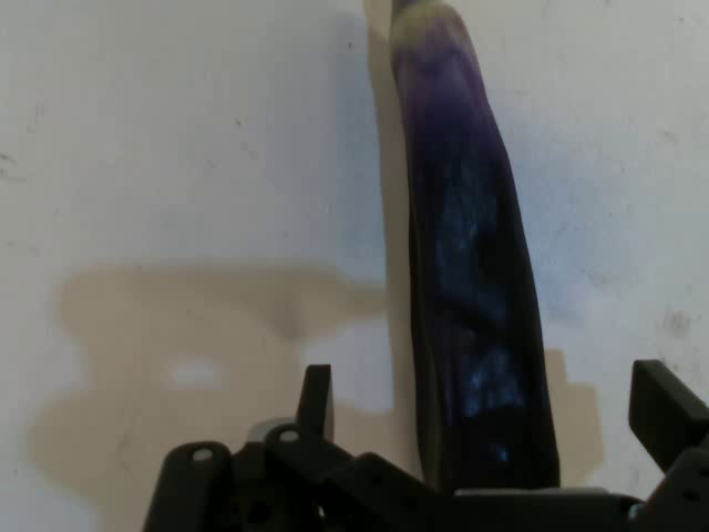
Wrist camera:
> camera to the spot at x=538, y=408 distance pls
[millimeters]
About 189 millimeters from the camera.
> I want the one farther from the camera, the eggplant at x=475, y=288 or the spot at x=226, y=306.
The spot at x=226, y=306, it's more distant.
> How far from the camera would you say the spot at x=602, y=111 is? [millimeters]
I'd estimate 236 millimeters.
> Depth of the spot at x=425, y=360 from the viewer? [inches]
8.3 inches, roughly.
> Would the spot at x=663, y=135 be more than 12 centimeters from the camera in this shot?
Yes.
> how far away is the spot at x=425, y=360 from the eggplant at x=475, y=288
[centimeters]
Roughly 3.2 centimeters in a straight line.
